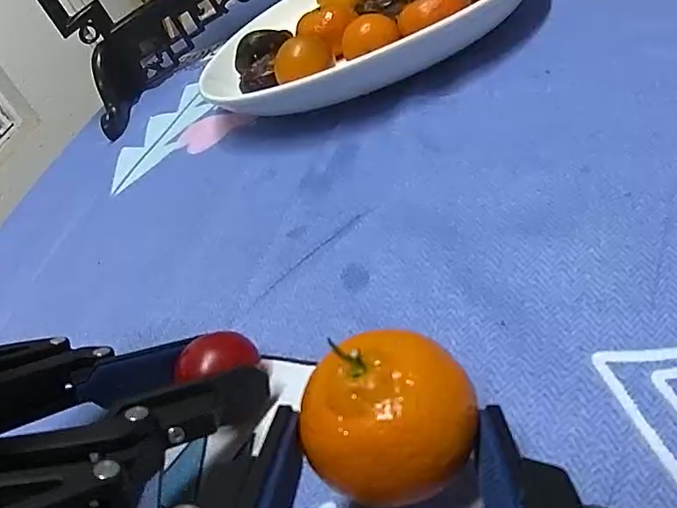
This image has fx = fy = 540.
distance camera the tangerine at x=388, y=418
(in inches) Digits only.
4.1
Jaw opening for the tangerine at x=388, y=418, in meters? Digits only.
0.038
